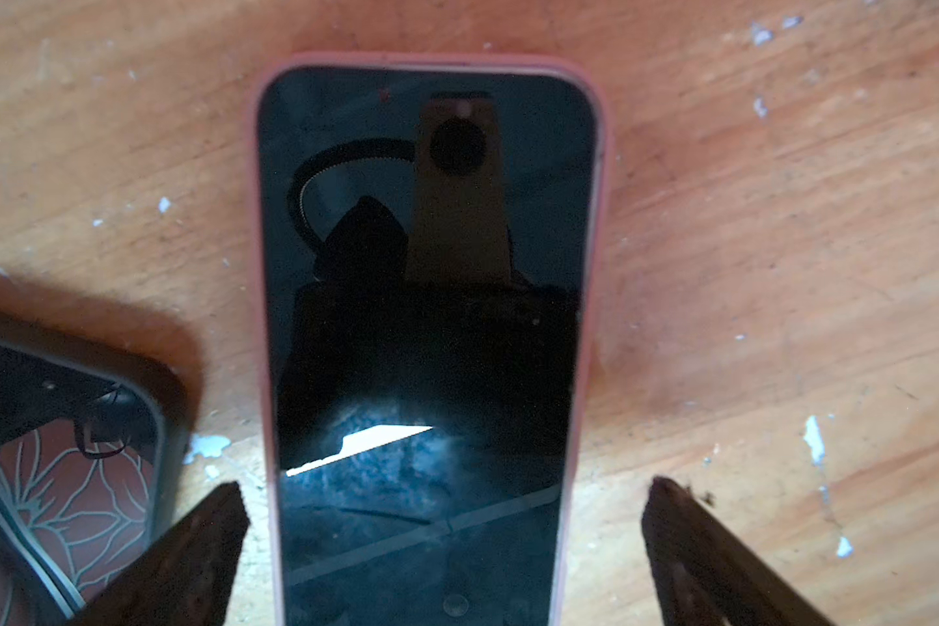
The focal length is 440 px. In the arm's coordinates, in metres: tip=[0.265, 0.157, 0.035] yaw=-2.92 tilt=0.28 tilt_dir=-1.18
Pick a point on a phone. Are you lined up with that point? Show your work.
Phone: at (423, 280)
Going straight down, the gripper lands at: (444, 465)
Error right in the image ≈ -0.004 m
Error up in the image ≈ 0.043 m
Image right, in the arm's axes = (cos(yaw), sin(yaw)) = (cos(-2.92), sin(-2.92)) = (-0.976, -0.220)
Image up, in the arm's axes = (-sin(yaw), cos(yaw)) = (0.220, -0.976)
Move = error right · image right + error up · image up = -0.004 · (-0.976, -0.220) + 0.043 · (0.220, -0.976) = (0.013, -0.041) m
Target = tip + move = (0.265, 0.157) + (0.013, -0.041) = (0.278, 0.116) m
Length of the move = √(0.013² + (-0.041)²) = 0.043 m
Lined up (within 0.02 m)? 0.043 ≥ 0.02, so no
